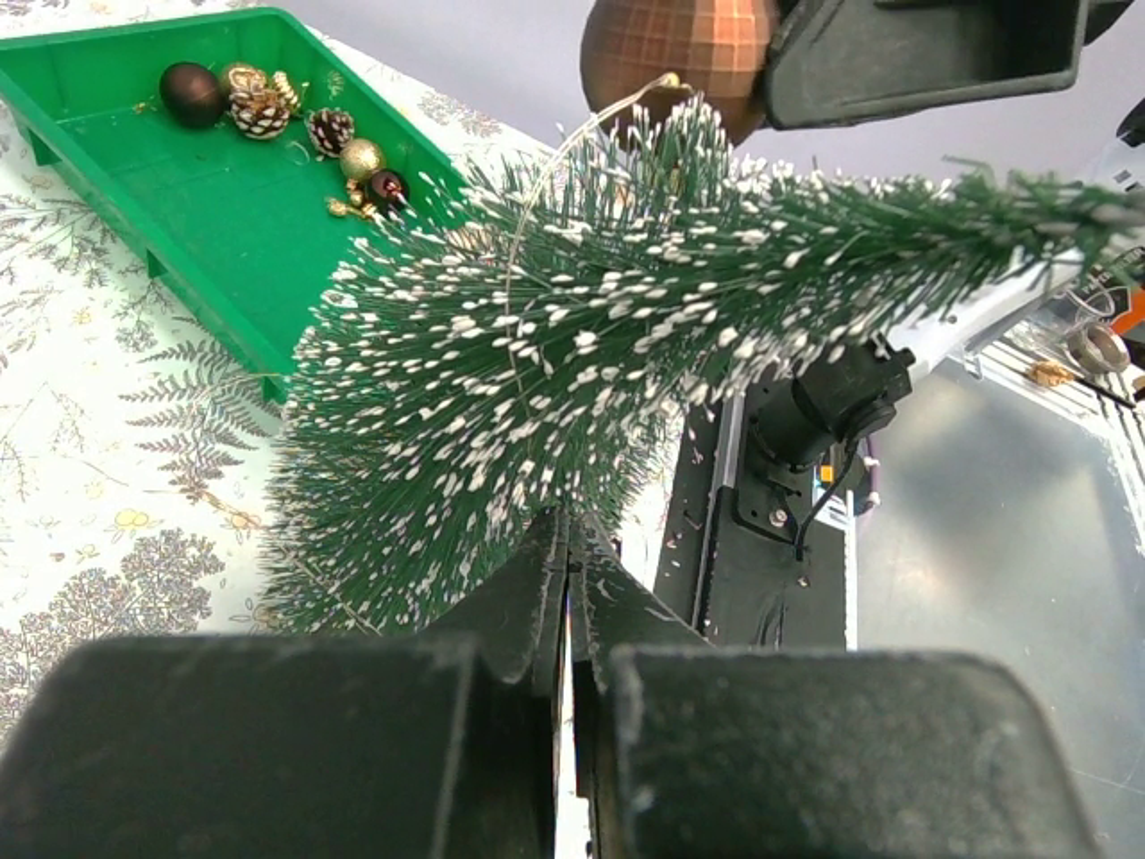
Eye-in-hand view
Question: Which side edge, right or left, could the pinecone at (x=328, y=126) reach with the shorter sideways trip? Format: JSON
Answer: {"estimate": "left"}

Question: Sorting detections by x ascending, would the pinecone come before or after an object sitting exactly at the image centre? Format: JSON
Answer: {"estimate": "before"}

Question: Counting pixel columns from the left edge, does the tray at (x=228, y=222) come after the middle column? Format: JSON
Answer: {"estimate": "no"}

